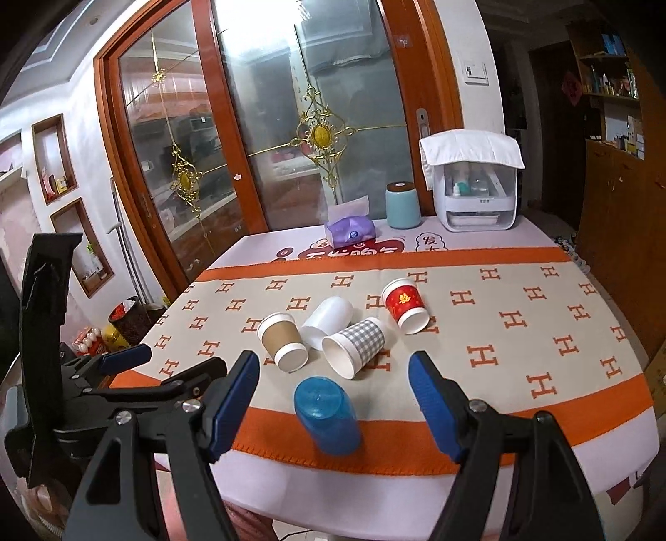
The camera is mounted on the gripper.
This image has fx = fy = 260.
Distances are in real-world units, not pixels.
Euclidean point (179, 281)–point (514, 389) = 160.4 cm
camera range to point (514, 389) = 27.5 cm
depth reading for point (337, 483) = 23.7 cm
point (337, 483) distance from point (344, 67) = 103.3 cm
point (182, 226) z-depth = 116.3 cm
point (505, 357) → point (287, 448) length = 34.9 cm
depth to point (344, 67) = 61.2 cm
